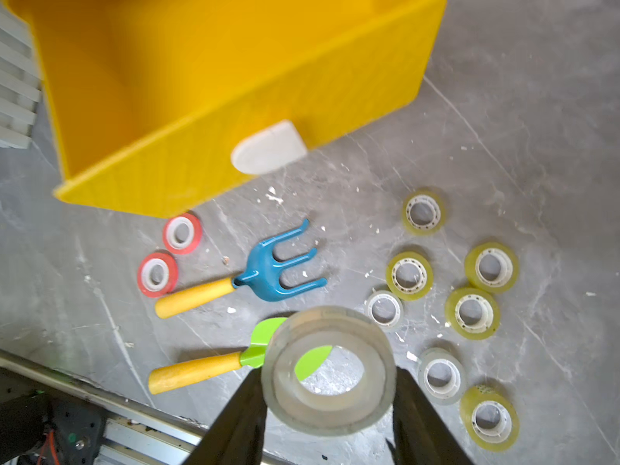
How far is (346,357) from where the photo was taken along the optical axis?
0.292 metres

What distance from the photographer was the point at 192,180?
0.484ft

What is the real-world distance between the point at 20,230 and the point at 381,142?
0.543 m

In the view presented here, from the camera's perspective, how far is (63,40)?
0.158m

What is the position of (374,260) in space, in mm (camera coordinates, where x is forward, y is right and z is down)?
(299, 75, 30)

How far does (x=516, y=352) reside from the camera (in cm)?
25.7

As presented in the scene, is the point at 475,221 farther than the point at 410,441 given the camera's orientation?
Yes

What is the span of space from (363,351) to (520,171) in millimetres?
303

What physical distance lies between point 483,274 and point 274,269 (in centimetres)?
23.2

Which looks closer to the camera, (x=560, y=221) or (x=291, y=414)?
(x=291, y=414)

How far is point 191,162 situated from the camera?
5.25 inches

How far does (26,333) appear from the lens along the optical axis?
396 millimetres

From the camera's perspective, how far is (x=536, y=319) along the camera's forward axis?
0.840 ft

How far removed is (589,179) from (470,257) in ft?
0.485

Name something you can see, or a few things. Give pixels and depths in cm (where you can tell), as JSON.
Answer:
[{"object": "clear tape roll", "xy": [326, 326]}, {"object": "open yellow drawer", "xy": [194, 161], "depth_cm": 13.3}]

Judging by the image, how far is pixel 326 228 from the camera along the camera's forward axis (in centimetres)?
31.5

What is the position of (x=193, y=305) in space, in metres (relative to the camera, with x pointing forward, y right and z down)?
(0.327, -0.141, 0.083)

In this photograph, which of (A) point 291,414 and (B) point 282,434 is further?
(B) point 282,434
